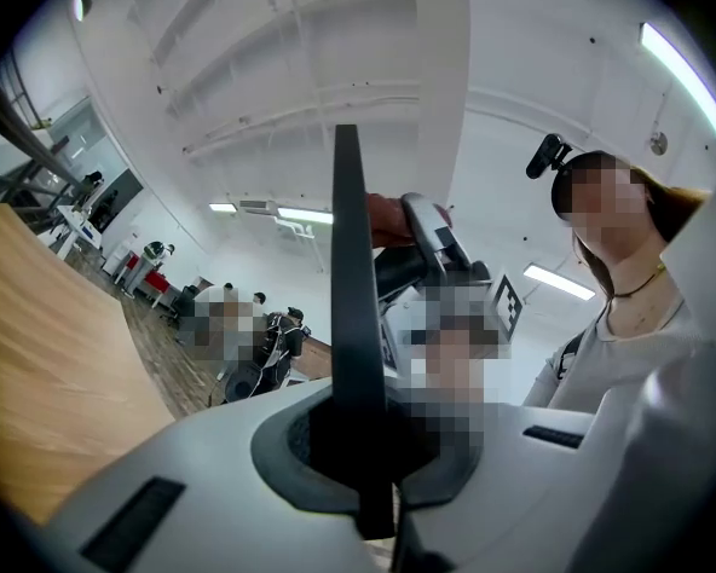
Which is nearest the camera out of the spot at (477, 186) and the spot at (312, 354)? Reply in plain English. The closer one is the spot at (477, 186).
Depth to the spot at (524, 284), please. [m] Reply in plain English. 2.68 meters.
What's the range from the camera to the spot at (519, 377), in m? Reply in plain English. I'd say 2.45 meters.
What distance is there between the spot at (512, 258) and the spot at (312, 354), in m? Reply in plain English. 3.85 meters
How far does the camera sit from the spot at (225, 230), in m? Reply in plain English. Roughly 5.05 meters.
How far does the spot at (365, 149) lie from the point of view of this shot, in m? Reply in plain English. About 2.13 meters from the camera.
